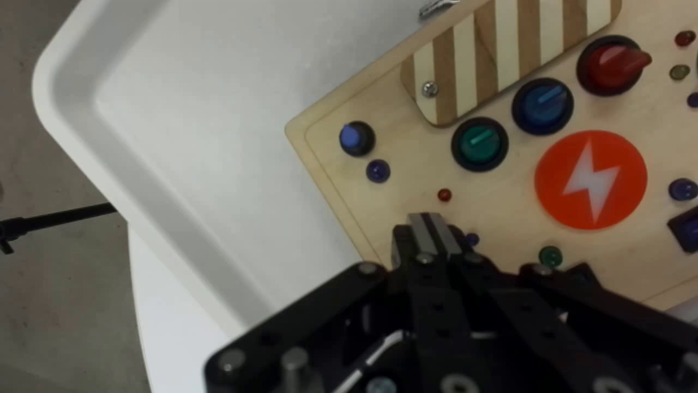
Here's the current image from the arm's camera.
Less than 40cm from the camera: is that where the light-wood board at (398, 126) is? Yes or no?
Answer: Yes
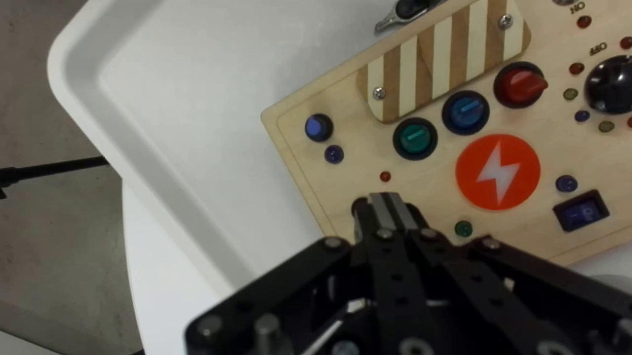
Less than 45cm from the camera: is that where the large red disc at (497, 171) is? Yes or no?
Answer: Yes
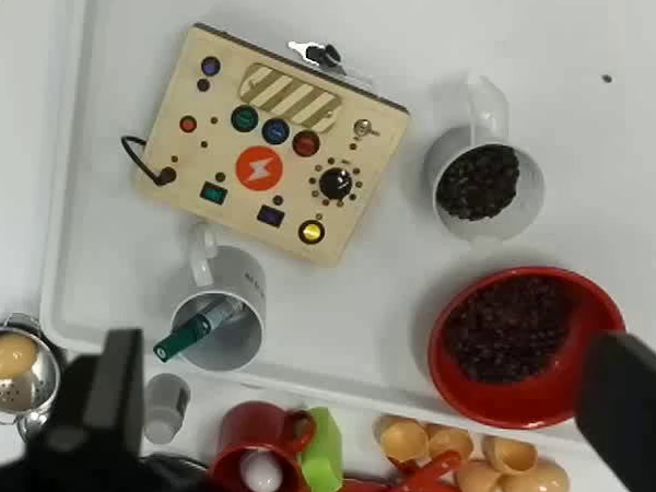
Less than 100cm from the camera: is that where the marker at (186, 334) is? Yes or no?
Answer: Yes
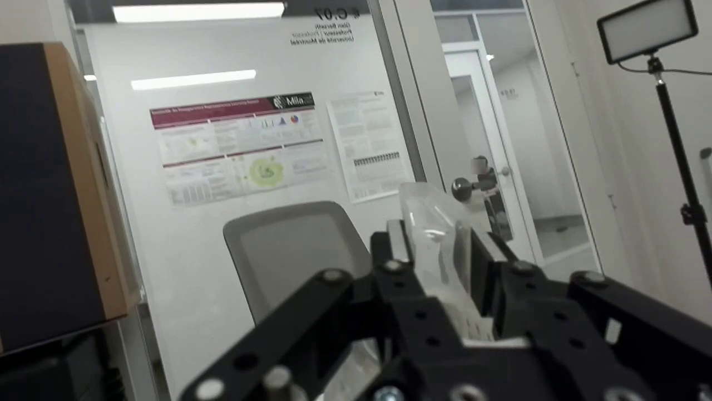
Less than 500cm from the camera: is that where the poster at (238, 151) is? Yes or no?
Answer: Yes
